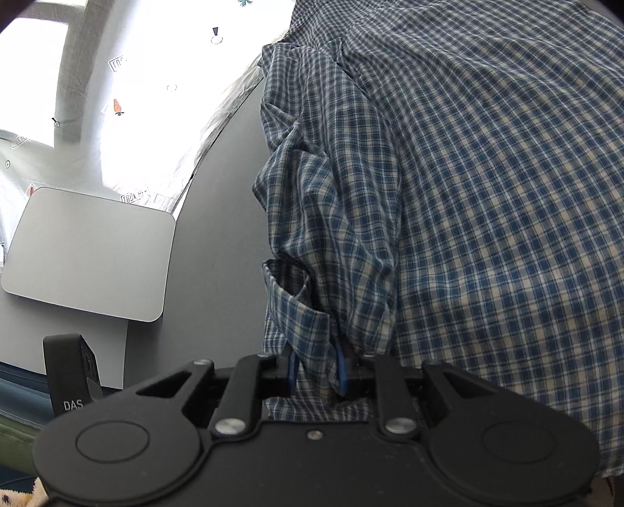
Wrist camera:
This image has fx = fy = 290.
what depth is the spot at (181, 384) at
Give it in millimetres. Roughly 76 millimetres.
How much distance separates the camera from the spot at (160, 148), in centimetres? Looks like 77.5 centimetres.
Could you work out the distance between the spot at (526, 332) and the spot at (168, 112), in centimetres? Looks like 91.8 centimetres.
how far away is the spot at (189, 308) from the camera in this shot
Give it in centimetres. Approximately 56.7 centimetres.
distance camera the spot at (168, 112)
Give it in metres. It's about 0.672 metres away.
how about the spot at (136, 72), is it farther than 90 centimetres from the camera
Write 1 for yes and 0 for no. 0
